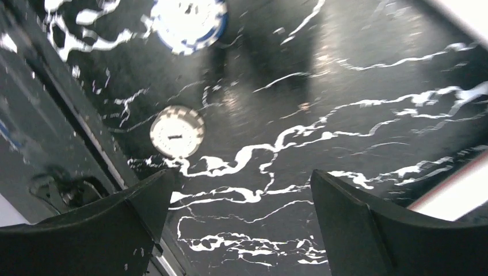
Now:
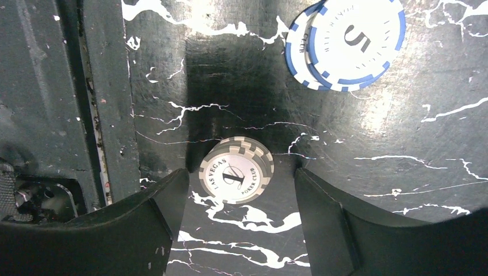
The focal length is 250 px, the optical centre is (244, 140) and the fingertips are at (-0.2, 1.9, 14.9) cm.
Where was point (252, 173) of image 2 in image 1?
[185, 129]
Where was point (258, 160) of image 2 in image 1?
[183, 118]
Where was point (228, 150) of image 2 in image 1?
[160, 119]
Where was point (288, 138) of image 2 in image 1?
[199, 95]
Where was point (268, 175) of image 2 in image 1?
[197, 127]
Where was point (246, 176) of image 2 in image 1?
[182, 133]
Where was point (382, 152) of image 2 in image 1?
[271, 79]
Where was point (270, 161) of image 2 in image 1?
[196, 116]
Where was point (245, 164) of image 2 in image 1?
[176, 124]
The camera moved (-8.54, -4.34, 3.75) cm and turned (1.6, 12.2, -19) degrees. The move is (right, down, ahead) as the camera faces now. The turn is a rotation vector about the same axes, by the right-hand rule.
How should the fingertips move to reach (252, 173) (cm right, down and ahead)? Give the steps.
Same point in image 1: (185, 129)
Lens distortion: small
Without the rotation = (185, 129) rotated by (-1.6, -12.2, 19) degrees = (132, 106)
Shift in x = 132 - 252 = -120 px
Pixels from centre = 132 - 244 = -112 px
Depth = (focal length · move right - pixels from centre · move ahead) / shift = (250 · (-8.54) - (-112) · 3.75) / (-120) = (-2135 - (-420)) / (-120) = -1715 / (-120) = 14.3 cm
Right of the camera = (x - centre x) · depth / focal length = (252 - 244) · 14.3 / 250 = 0.5 cm
Down from the camera = (y - centre y) · depth / focal length = (173 - 140) · 14.3 / 250 = 1.9 cm
Offset = (right, down, depth) - fingertips = (0.5, 1.9, 14.3) - (-0.2, 1.9, 14.9) = (0.7, 0.0, -0.6) cm
Between the fingers? yes
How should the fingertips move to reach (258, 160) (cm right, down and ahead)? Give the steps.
Same point in image 1: (183, 118)
Lens distortion: small
Without the rotation = (183, 118) rotated by (-1.6, -12.2, 19) degrees = (134, 94)
Shift in x = 134 - 258 = -124 px
Pixels from centre = 134 - 244 = -110 px
Depth = (focal length · move right - pixels from centre · move ahead) / shift = (250 · (-8.54) - (-110) · 3.75) / (-124) = (-2135 - (-412.5)) / (-124) = -1722.5 / (-124) = 13.9 cm
Right of the camera = (x - centre x) · depth / focal length = (258 - 244) · 13.9 / 250 = 0.8 cm
Down from the camera = (y - centre y) · depth / focal length = (160 - 140) · 13.9 / 250 = 1.1 cm
Offset = (right, down, depth) - fingertips = (0.8, 1.1, 13.9) - (-0.2, 1.9, 14.9) = (1.0, -0.8, -1.0) cm
Between the fingers? maybe
